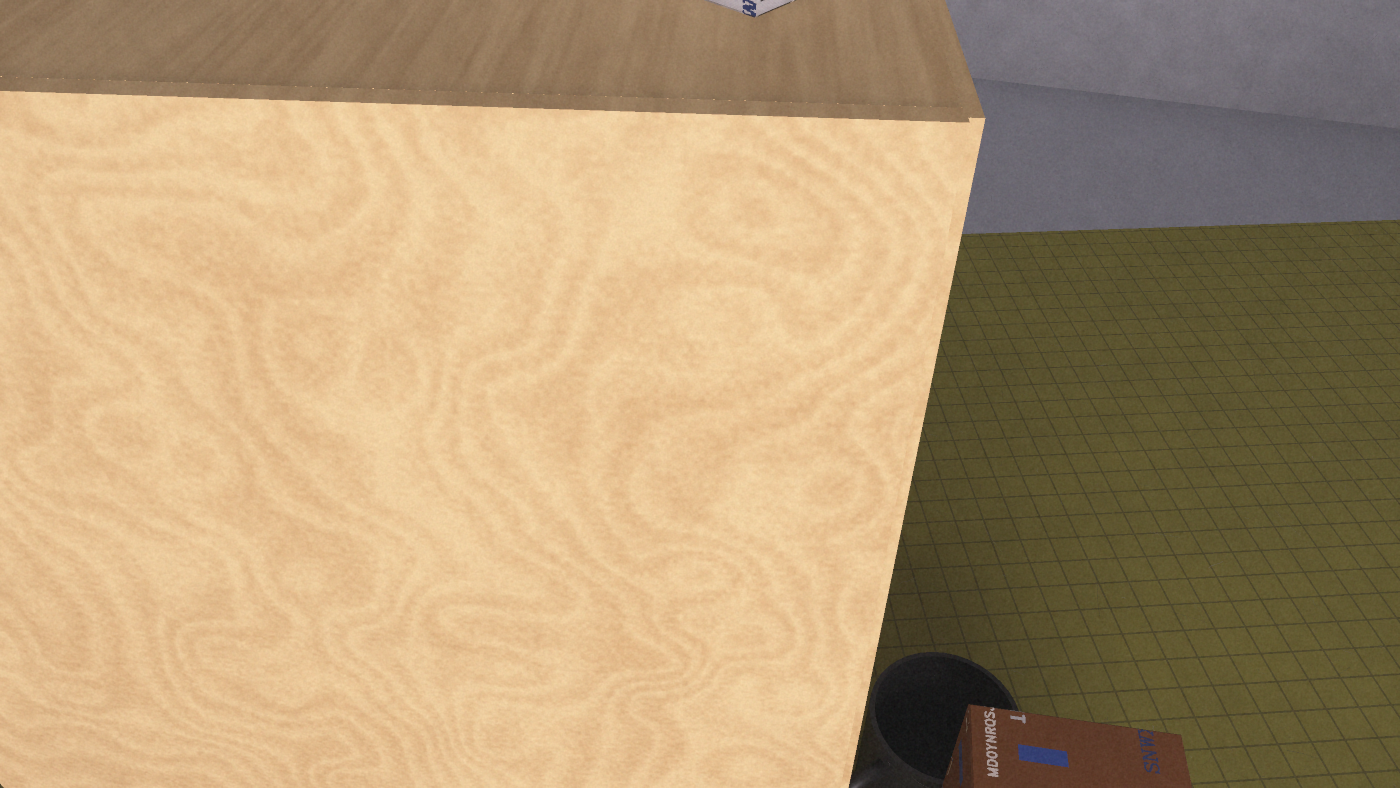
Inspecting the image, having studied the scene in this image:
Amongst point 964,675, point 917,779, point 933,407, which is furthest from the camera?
point 933,407

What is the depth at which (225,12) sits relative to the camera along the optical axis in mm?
236

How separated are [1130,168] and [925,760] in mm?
2223

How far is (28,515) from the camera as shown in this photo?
287 mm

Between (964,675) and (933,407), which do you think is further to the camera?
(933,407)

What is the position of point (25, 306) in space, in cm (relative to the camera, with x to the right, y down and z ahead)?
(-15.6, -2.0, 23.8)

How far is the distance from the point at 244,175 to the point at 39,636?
0.666 feet

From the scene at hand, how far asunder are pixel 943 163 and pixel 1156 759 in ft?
1.221

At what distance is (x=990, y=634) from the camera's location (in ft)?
2.382

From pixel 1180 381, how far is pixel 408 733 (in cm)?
80.5

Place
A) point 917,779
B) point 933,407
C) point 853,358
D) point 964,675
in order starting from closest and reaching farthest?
point 853,358, point 917,779, point 964,675, point 933,407

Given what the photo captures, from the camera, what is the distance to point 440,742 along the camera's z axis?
0.355 m

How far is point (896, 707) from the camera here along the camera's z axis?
636mm

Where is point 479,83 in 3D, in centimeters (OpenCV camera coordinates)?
(-4.5, -6.3, 20.8)

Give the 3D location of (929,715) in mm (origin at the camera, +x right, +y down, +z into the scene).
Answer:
(144, 202, 647)

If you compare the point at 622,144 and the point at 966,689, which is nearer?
the point at 622,144

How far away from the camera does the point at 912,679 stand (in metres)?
0.620

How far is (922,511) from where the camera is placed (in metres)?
0.814

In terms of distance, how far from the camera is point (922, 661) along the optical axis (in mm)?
609

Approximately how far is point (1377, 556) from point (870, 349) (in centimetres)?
74.1

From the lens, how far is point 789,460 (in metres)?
0.257

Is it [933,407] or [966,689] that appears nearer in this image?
[966,689]

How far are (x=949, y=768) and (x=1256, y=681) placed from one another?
30.9cm
